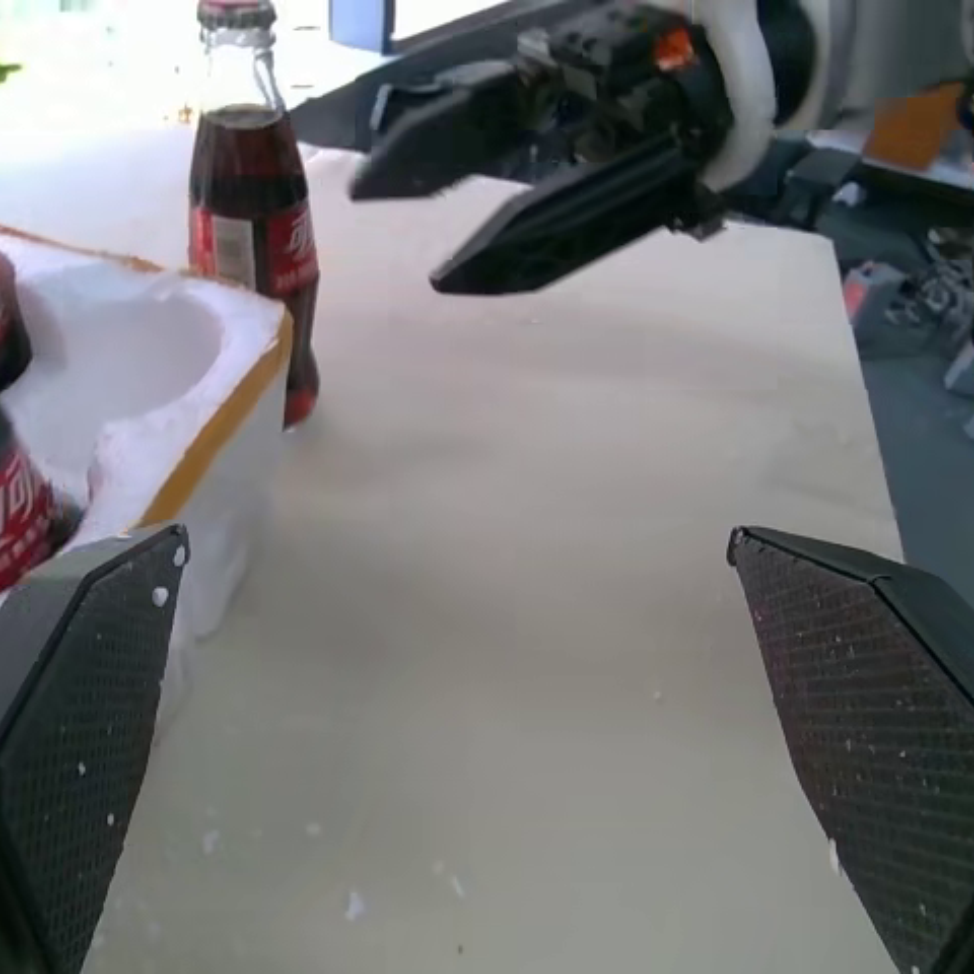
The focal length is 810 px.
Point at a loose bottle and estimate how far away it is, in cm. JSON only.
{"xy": [244, 205], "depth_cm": 30.9}
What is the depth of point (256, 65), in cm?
28.7
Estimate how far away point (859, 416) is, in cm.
42.6
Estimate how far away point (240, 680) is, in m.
0.277
